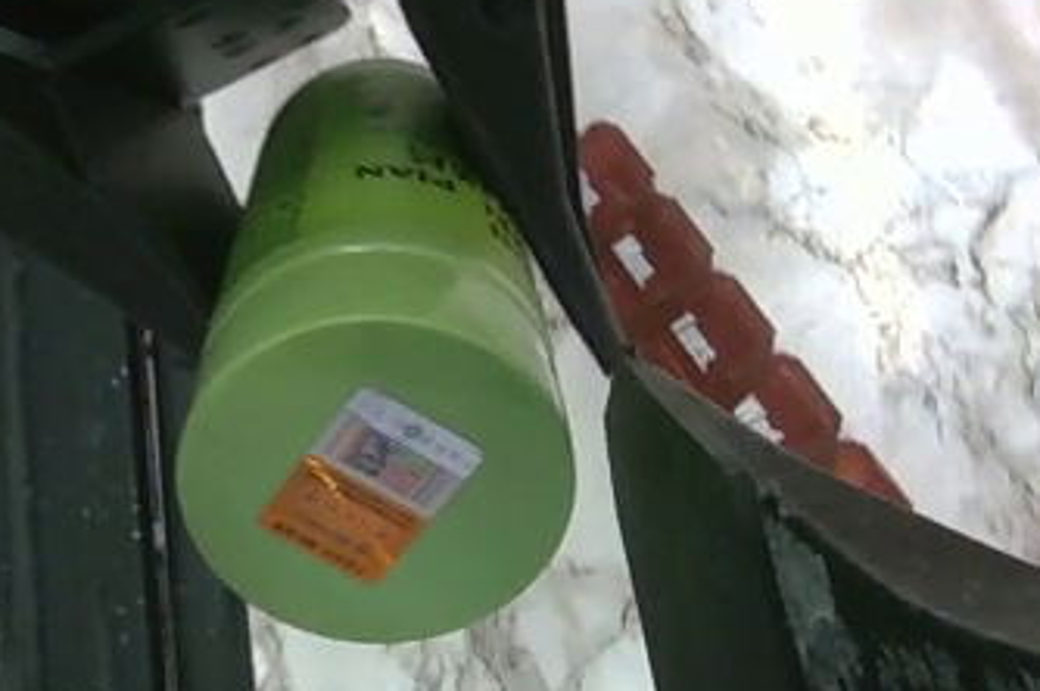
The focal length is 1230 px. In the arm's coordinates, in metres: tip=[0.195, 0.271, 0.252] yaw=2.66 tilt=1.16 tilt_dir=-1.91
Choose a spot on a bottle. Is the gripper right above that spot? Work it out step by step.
Bottle: pixel (375, 455)
Going straight down, the gripper lands at: (294, 398)
Offset right in the picture ≈ 0.008 m
Offset up in the picture ≈ -0.007 m
Picture right, in the arm's axes = (cos(yaw), sin(yaw)) = (cos(2.66), sin(2.66)) = (-0.886, 0.463)
Picture up, in the arm's axes = (-sin(yaw), cos(yaw)) = (-0.463, -0.886)
Move = offset right × picture right + offset up × picture up = 0.008 × (-0.886, 0.463) + (-0.007) × (-0.463, -0.886) = (-0.004, 0.010) m
Goal = tip + move = (0.195, 0.271) + (-0.004, 0.010) = (0.191, 0.281) m
Distance to move = √((-0.004)² + 0.010²) = 0.011 m
Lined up (within 0.02 m)? 0.011 < 0.02, so yes
